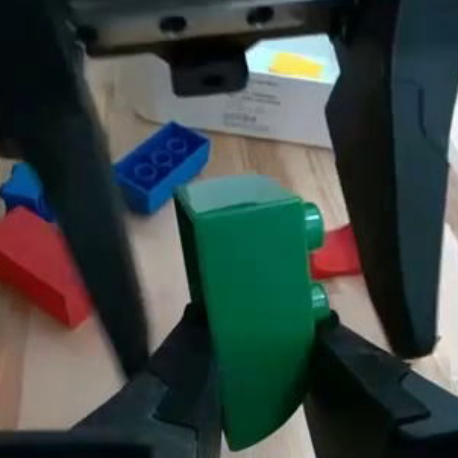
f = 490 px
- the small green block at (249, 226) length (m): 0.047
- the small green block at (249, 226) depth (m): 0.083
